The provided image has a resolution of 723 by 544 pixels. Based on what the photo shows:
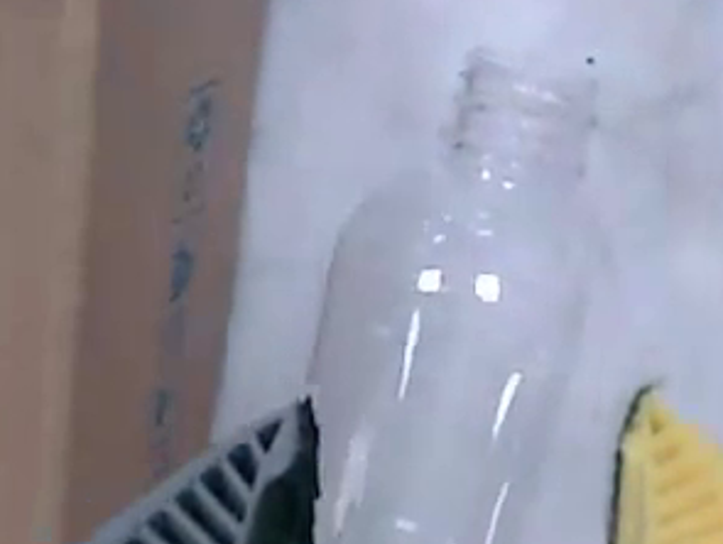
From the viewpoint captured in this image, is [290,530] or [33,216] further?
[33,216]

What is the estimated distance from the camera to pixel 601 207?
0.18 metres

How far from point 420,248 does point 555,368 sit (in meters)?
0.03

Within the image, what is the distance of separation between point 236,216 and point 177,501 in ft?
0.31

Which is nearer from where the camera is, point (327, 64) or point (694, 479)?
point (694, 479)

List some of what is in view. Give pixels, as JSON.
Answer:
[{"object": "clear uncapped bottle", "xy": [439, 290]}]

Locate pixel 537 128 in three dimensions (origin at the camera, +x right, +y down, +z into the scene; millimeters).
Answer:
(29, -23, 179)

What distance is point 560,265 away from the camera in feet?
0.61

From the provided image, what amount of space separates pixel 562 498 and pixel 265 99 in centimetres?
8.9

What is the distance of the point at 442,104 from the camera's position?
185 millimetres

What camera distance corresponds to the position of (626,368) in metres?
0.19

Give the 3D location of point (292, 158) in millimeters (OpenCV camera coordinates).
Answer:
(-12, -20, 197)

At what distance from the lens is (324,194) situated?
19.8 cm

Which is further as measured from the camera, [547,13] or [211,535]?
[547,13]

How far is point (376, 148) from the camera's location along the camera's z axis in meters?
0.19

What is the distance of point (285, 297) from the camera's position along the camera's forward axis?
0.679 feet

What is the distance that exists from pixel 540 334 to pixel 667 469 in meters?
0.07

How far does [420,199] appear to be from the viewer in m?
0.19
